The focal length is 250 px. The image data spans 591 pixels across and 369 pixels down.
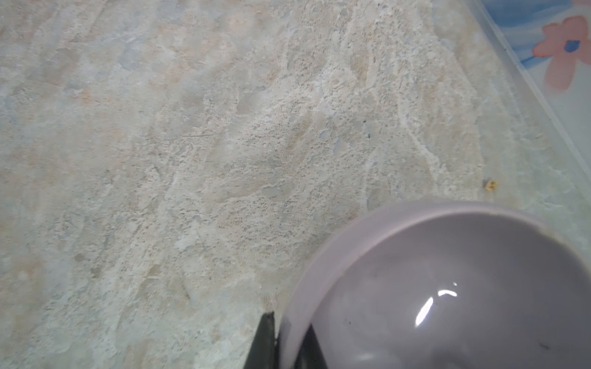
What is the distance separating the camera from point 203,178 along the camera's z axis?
0.502ft

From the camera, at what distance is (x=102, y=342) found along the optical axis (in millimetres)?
142

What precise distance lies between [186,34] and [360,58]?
0.378 feet

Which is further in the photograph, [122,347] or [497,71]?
[497,71]

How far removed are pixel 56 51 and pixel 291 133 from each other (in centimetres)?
16.4

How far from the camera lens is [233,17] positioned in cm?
16.5

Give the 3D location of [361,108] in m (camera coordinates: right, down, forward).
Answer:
(0.041, -0.045, 0.160)

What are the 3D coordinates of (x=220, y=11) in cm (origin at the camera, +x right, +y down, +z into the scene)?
(-5.1, -10.9, 16.5)

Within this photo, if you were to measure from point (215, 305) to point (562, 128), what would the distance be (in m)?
0.29

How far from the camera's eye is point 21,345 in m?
0.14

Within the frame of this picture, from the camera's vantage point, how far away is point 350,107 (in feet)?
0.53

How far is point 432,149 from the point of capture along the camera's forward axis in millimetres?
158

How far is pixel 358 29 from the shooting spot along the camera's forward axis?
166 mm

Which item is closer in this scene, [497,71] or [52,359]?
[52,359]

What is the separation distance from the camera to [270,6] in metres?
0.17

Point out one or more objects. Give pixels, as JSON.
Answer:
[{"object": "lilac bowl", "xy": [450, 305]}]

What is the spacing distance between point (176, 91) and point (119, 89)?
0.123ft
